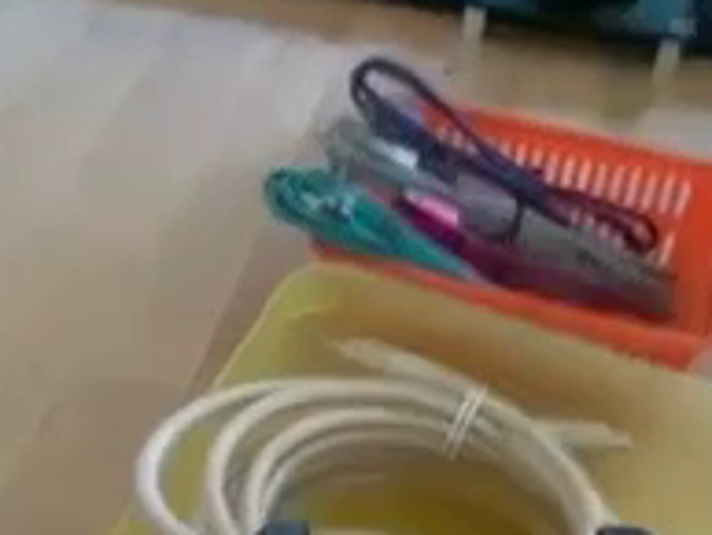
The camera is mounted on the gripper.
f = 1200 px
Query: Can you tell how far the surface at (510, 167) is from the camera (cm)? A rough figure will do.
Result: 50 centimetres
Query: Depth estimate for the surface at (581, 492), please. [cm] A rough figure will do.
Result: 37 centimetres
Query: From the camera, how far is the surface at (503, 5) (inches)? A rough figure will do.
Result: 26 inches
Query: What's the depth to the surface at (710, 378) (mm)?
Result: 489 millimetres
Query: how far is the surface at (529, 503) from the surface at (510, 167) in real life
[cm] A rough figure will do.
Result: 16 centimetres
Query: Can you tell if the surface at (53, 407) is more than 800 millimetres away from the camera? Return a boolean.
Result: false
